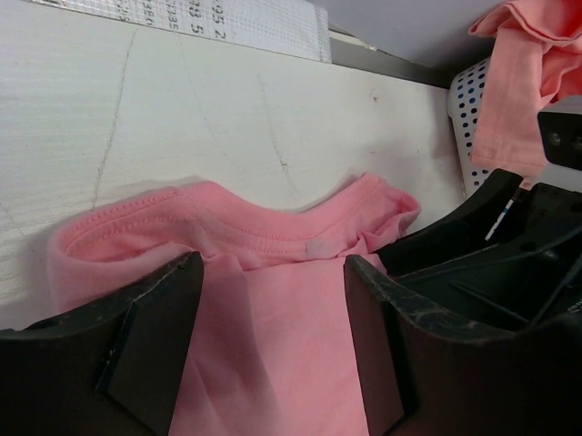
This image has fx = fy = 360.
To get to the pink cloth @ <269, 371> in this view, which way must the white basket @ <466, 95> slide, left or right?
Left.
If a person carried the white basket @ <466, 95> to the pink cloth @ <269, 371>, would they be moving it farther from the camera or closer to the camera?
Closer.
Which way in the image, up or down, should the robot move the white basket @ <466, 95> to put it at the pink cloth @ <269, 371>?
Down.
